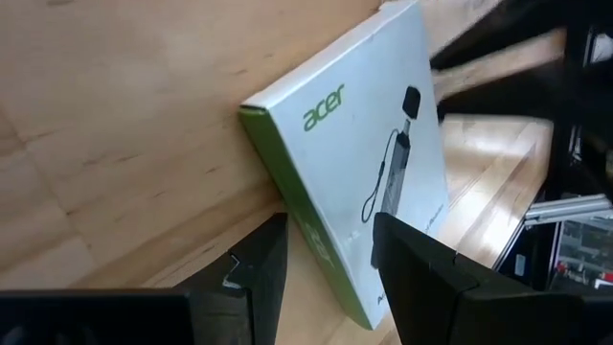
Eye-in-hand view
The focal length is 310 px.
What's the distance from my viewpoint to pixel 61,193? A rough figure will do.
The distance between the camera and pixel 61,193 comes out to 7 cm.
What's the distance from my viewpoint to pixel 63,285? A rough figure will do.
The distance between the camera and pixel 63,285 comes out to 7 cm.
What's the distance from my viewpoint to pixel 418,212? A rough figure will do.
The distance between the camera and pixel 418,212 comes out to 15 cm.
What's the distance from my viewpoint to pixel 264,78? A rough figure will do.
The distance between the camera and pixel 264,78 comes out to 10 cm.
What's the distance from my viewpoint to pixel 363,282? A rough figure will do.
The distance between the camera and pixel 363,282 comes out to 13 cm.
What's the distance from my viewpoint to pixel 581,34? A rough figure will do.
The distance between the camera and pixel 581,34 comes out to 13 cm.
Work out how far pixel 319,223 is from the camera's viewpoint. A rough figure will do.
Seen from the camera, pixel 319,223 lies at a depth of 11 cm.
